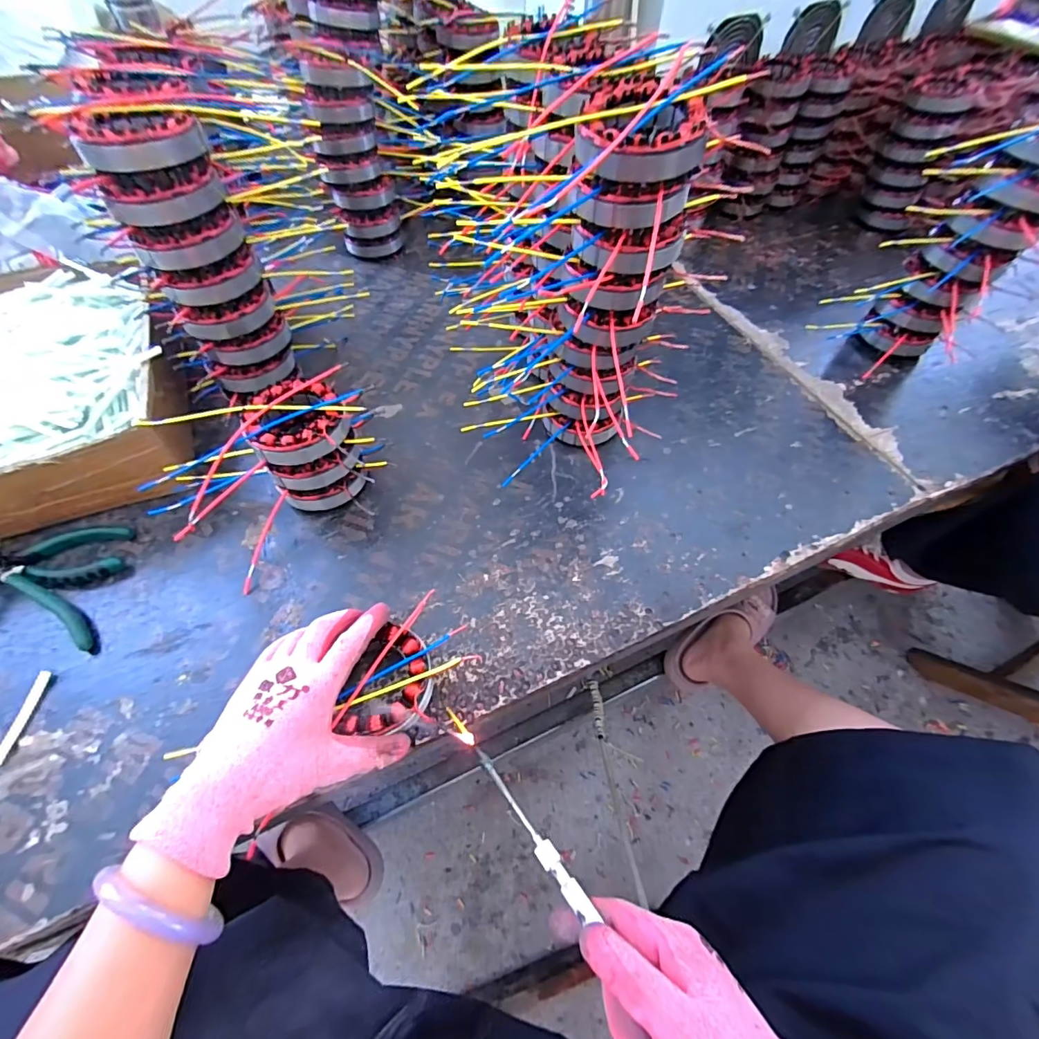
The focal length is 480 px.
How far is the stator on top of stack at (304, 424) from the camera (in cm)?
43.0
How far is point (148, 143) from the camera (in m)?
0.35
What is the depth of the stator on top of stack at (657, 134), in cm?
32.0
